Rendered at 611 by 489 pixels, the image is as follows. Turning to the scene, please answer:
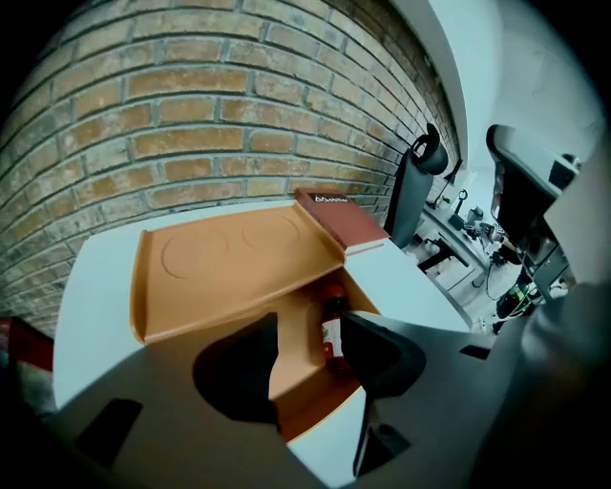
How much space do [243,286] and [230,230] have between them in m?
0.080

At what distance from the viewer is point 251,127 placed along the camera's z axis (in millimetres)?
241

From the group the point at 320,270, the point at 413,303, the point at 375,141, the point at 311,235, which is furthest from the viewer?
the point at 375,141

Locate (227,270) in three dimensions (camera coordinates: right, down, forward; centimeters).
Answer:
(-8.2, 2.8, 13.9)

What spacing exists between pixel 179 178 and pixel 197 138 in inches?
3.46

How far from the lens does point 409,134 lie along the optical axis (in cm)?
47.0

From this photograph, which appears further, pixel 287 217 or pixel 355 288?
pixel 287 217

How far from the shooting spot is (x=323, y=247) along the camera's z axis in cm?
19.7

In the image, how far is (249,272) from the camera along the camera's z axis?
14.4 centimetres

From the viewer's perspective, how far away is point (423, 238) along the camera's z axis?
203.2cm

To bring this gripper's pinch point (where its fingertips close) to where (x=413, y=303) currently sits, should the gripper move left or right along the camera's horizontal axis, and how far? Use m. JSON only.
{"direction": "right", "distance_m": 0.212}

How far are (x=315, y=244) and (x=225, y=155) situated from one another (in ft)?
0.881

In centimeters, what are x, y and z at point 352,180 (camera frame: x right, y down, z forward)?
(17.7, -24.0, 51.2)

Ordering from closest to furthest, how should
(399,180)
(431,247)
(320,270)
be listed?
1. (320,270)
2. (399,180)
3. (431,247)

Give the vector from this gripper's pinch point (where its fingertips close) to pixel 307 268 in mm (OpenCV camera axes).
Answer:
(-6, -24, 57)

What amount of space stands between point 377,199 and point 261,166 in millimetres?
621

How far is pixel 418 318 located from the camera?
0.718 ft

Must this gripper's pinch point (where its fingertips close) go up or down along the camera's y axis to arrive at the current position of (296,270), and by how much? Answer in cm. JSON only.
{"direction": "up", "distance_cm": 2.3}

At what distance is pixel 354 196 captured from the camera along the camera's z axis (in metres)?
0.583

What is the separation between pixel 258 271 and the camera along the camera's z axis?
0.148 metres

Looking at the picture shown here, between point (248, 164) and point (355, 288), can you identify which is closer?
point (355, 288)

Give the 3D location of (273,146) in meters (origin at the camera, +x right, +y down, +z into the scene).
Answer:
(-0.076, -0.226, 0.294)

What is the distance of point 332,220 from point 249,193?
0.722 feet

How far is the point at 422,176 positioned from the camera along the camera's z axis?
1.546 feet

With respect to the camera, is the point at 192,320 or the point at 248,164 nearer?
the point at 192,320

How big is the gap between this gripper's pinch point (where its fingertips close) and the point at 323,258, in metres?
0.083

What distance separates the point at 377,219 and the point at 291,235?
0.835m
